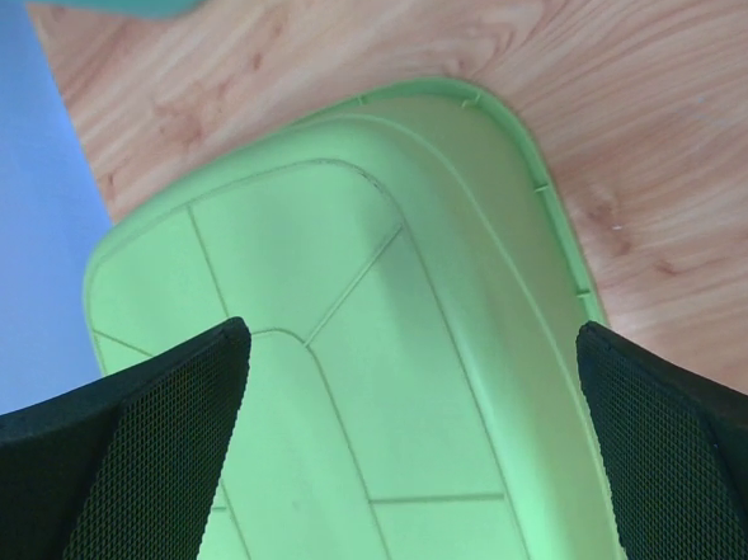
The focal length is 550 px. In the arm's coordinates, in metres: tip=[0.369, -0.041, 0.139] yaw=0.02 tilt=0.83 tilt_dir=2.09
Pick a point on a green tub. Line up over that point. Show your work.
Green tub: at (371, 233)
Spot straight below the gripper: (483, 291)
Error right in the image ≈ -0.042 m
Error up in the image ≈ 0.019 m
Image right, in the arm's axes = (cos(yaw), sin(yaw)) = (cos(0.02), sin(0.02)) = (1.000, 0.020)
Image up, in the arm's axes = (-sin(yaw), cos(yaw)) = (-0.020, 1.000)
Move = error right × image right + error up × image up = -0.042 × (1.000, 0.020) + 0.019 × (-0.020, 1.000) = (-0.042, 0.018) m
Target = tip + move = (0.369, -0.041) + (-0.042, 0.018) = (0.327, -0.023) m
Length of the move = √((-0.042)² + 0.018²) = 0.046 m
Lined up before moving (within 0.02 m)? 0.046 ≥ 0.02, so no
